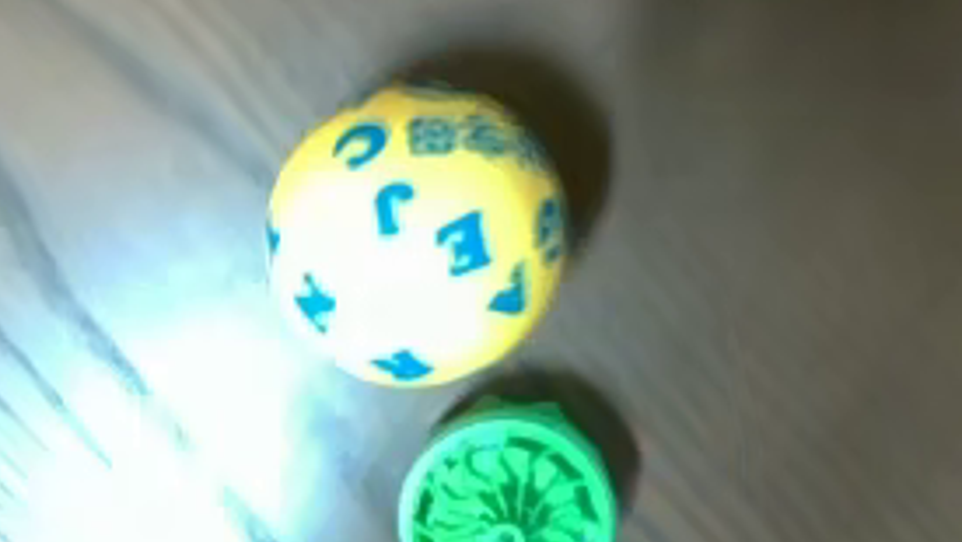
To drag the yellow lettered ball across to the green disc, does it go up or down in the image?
Down.
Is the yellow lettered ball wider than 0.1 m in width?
Nope.
